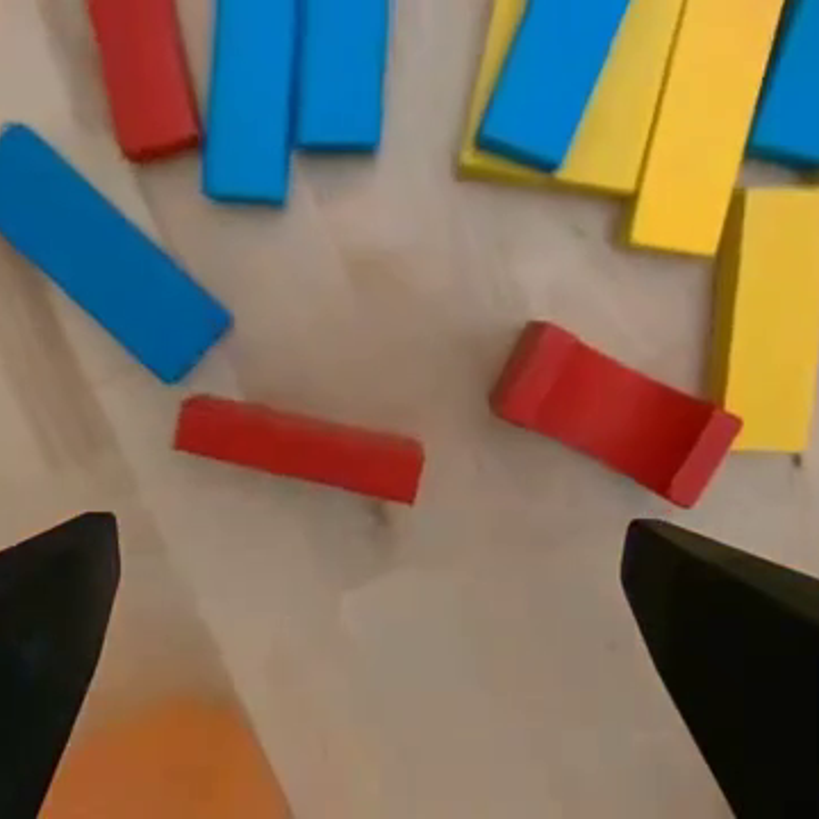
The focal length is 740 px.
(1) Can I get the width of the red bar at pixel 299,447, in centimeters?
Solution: 2.0
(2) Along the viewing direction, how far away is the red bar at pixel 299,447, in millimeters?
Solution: 223
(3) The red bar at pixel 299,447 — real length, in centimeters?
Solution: 7.5
